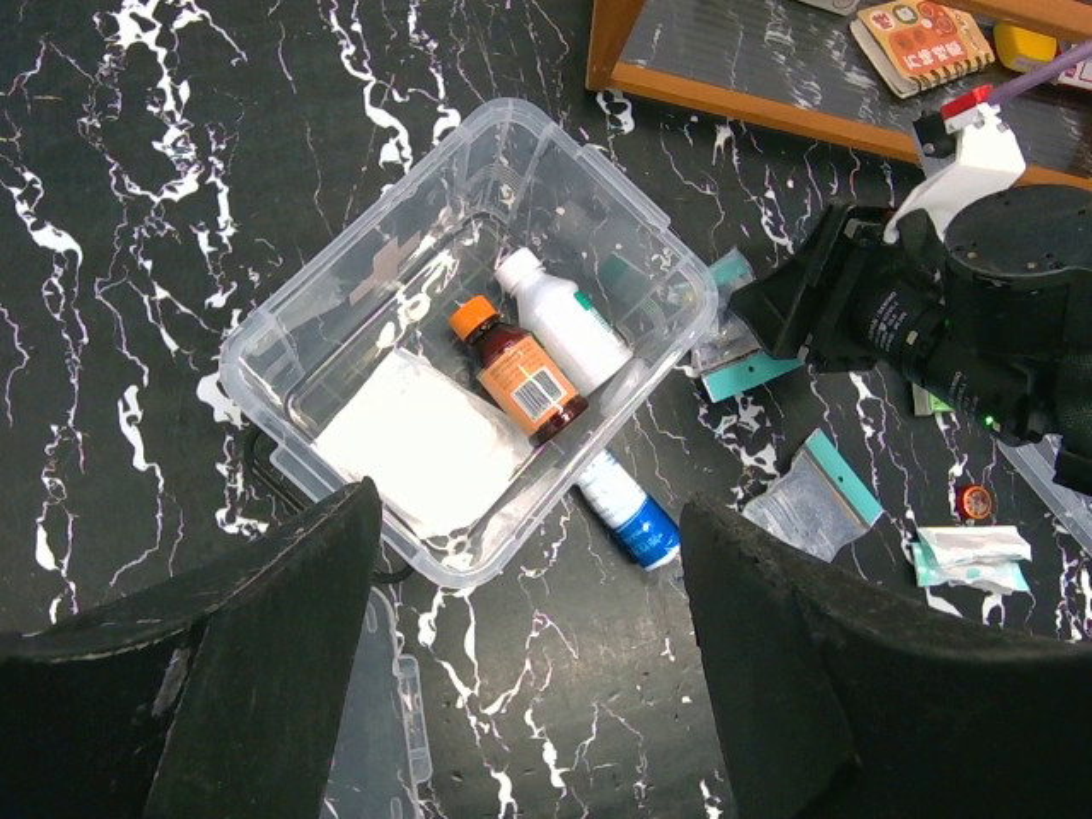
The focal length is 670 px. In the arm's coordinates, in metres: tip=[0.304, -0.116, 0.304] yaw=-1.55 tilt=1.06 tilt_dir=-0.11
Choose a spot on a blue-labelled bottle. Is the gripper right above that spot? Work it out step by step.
Blue-labelled bottle: at (616, 495)
Going straight down, the gripper lands at: (432, 519)
Gap right in the image ≈ 0.113 m
Gap up in the image ≈ 0.016 m
Image right, in the arm's axes = (cos(yaw), sin(yaw)) = (cos(-1.55), sin(-1.55)) = (0.021, -1.000)
Image up, in the arm's axes = (-sin(yaw), cos(yaw)) = (1.000, 0.021)
Move = gap right × image right + gap up × image up = 0.113 × (0.021, -1.000) + 0.016 × (1.000, 0.021) = (0.018, -0.113) m
Goal = tip + move = (0.304, -0.116) + (0.018, -0.113) = (0.322, -0.229) m
Distance to move = √(0.018² + (-0.113)²) = 0.114 m
Lined up (within 0.02 m)? 0.114 ≥ 0.02, so no
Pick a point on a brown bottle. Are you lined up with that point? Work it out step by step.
Brown bottle: at (521, 376)
Going straight down, the gripper lands at: (432, 519)
Gap right in the image ≈ 0.048 m
Gap up in the image ≈ 0.086 m
Image right, in the arm's axes = (cos(yaw), sin(yaw)) = (cos(-1.55), sin(-1.55)) = (0.021, -1.000)
Image up, in the arm's axes = (-sin(yaw), cos(yaw)) = (1.000, 0.021)
Move = gap right × image right + gap up × image up = 0.048 × (0.021, -1.000) + 0.086 × (1.000, 0.021) = (0.087, -0.046) m
Goal = tip + move = (0.304, -0.116) + (0.087, -0.046) = (0.391, -0.162) m
Distance to move = √(0.087² + (-0.046)²) = 0.098 m
Lined up (within 0.02 m)? 0.098 ≥ 0.02, so no
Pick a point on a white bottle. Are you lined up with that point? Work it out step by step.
White bottle: at (558, 314)
Going straight down, the gripper lands at: (432, 519)
Gap right in the image ≈ 0.072 m
Gap up in the image ≈ 0.127 m
Image right, in the arm's axes = (cos(yaw), sin(yaw)) = (cos(-1.55), sin(-1.55)) = (0.021, -1.000)
Image up, in the arm's axes = (-sin(yaw), cos(yaw)) = (1.000, 0.021)
Move = gap right × image right + gap up × image up = 0.072 × (0.021, -1.000) + 0.127 × (1.000, 0.021) = (0.129, -0.069) m
Goal = tip + move = (0.304, -0.116) + (0.129, -0.069) = (0.433, -0.185) m
Distance to move = √(0.129² + (-0.069)²) = 0.146 m
Lined up (within 0.02 m)? 0.146 ≥ 0.02, so no
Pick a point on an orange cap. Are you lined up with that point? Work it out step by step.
Orange cap: at (480, 307)
Going straight down, the gripper lands at: (432, 519)
Gap right in the image ≈ 0.024 m
Gap up in the image ≈ 0.130 m
Image right, in the arm's axes = (cos(yaw), sin(yaw)) = (cos(-1.55), sin(-1.55)) = (0.021, -1.000)
Image up, in the arm's axes = (-sin(yaw), cos(yaw)) = (1.000, 0.021)
Move = gap right × image right + gap up × image up = 0.024 × (0.021, -1.000) + 0.130 × (1.000, 0.021) = (0.131, -0.021) m
Goal = tip + move = (0.304, -0.116) + (0.131, -0.021) = (0.435, -0.137) m
Distance to move = √(0.131² + (-0.021)²) = 0.133 m
Lined up (within 0.02 m)? 0.133 ≥ 0.02, so no
